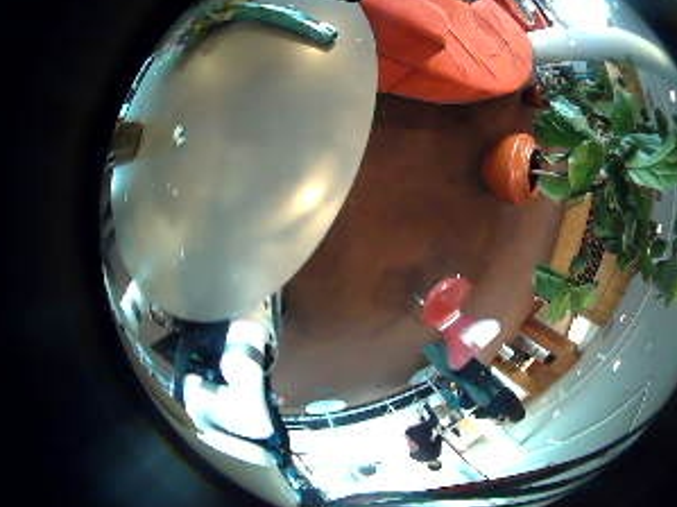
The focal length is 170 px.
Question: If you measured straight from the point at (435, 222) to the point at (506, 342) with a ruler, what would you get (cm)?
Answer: 604.1 centimeters.

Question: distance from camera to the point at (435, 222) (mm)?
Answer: 1240 millimeters.

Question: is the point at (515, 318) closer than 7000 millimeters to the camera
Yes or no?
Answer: Yes.

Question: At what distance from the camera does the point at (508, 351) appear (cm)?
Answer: 341.5 centimeters.

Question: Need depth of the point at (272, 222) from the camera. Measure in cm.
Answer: 32.4 centimeters.

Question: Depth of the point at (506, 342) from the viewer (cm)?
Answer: 352.1 centimeters.

